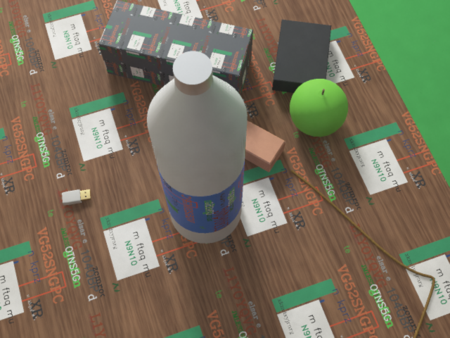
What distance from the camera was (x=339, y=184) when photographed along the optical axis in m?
0.759

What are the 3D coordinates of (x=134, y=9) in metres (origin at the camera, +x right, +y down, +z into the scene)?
(-0.116, -0.205, 0.784)

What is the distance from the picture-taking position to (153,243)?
729mm

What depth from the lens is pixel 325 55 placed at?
804 mm

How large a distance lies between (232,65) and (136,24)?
0.450 ft

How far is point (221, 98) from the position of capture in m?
0.494

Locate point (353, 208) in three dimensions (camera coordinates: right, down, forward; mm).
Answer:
(157, 49, 746)

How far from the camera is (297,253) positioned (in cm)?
72.3

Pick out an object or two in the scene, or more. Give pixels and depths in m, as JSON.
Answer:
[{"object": "box", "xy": [166, 36], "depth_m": 0.767}, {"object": "bottle", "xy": [200, 148], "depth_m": 0.507}]

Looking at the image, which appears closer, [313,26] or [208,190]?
[208,190]

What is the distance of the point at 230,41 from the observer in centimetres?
76.4

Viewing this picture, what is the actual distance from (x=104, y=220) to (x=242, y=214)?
0.168 metres

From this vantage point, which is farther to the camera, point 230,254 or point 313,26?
point 313,26

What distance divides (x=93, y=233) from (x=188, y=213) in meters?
0.157

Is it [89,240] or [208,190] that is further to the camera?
[89,240]

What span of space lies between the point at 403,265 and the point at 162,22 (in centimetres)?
42.0

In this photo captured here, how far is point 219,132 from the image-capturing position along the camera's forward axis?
503 mm

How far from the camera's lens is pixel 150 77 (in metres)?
0.805
